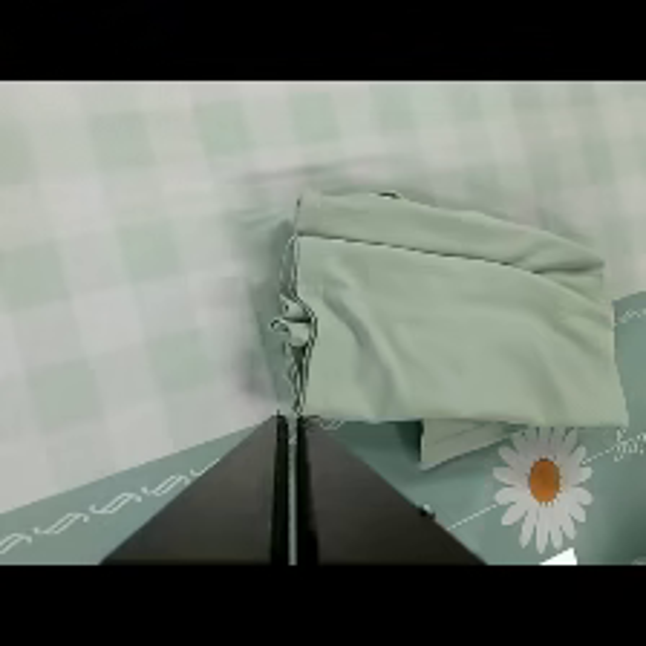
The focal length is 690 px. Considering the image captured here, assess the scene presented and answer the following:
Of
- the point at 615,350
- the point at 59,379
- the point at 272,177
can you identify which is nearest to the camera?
the point at 59,379

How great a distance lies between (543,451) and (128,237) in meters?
0.40

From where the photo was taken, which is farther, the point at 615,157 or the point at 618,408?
the point at 615,157

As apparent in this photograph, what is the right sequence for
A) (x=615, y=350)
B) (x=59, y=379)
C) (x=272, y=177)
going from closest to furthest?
(x=59, y=379) < (x=272, y=177) < (x=615, y=350)

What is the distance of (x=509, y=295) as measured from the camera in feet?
1.81

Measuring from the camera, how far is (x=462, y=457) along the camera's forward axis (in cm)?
57.6

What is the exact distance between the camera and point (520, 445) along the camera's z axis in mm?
605

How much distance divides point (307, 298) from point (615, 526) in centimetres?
38.6

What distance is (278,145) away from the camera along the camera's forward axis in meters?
0.53

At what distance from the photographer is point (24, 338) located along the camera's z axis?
0.43 metres

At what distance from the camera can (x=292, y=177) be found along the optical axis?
0.53 metres

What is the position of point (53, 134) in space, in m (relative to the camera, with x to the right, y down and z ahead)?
(-0.161, -0.131, 0.451)

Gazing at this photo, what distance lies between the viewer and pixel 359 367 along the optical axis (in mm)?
495

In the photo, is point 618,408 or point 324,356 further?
point 618,408

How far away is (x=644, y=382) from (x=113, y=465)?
1.705 feet

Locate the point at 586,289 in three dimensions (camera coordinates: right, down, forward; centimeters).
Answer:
(24.6, -3.8, 59.8)

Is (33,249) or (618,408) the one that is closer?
(33,249)

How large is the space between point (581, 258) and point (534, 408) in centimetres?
14.0

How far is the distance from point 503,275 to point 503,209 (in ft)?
0.32

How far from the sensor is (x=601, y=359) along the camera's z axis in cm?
58.6

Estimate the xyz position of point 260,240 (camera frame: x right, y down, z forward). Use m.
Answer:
(-0.030, -0.069, 0.512)

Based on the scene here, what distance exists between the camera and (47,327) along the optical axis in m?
0.44

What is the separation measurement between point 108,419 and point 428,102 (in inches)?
14.80
